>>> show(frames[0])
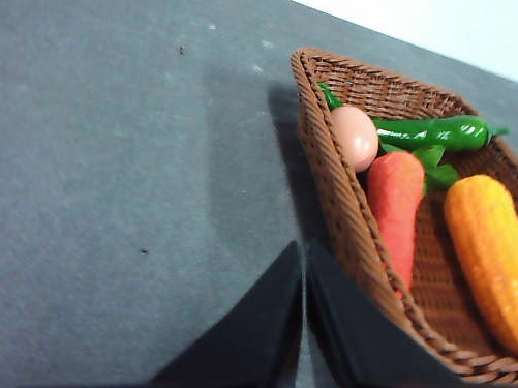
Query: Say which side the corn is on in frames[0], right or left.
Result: Right
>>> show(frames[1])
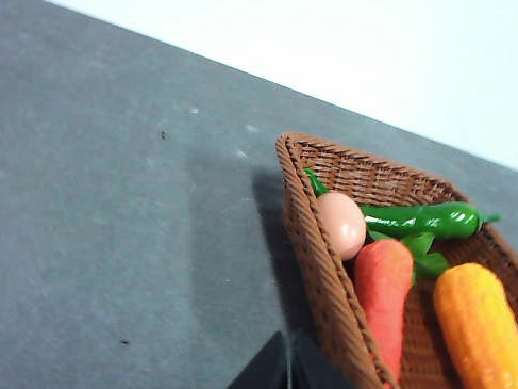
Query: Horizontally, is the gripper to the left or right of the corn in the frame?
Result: Left
